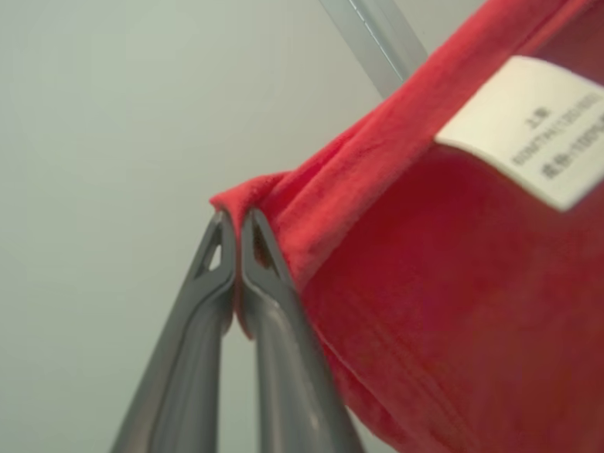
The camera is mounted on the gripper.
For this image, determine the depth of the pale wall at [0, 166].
41.1 centimeters.
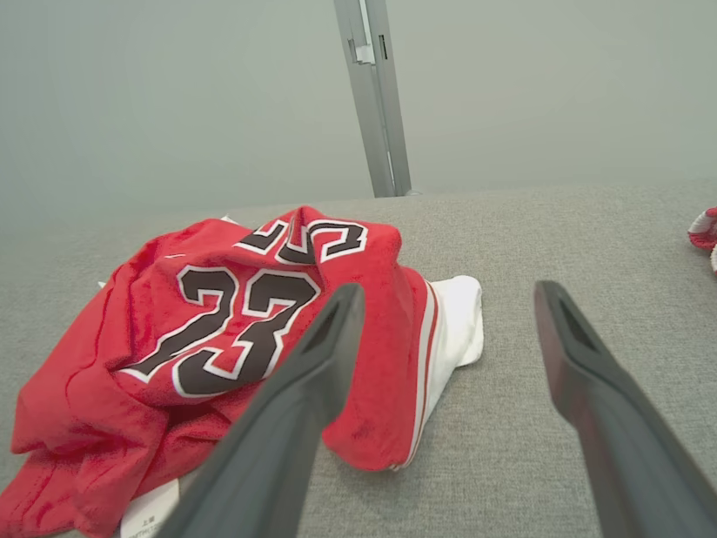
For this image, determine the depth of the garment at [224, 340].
23.0 centimeters.
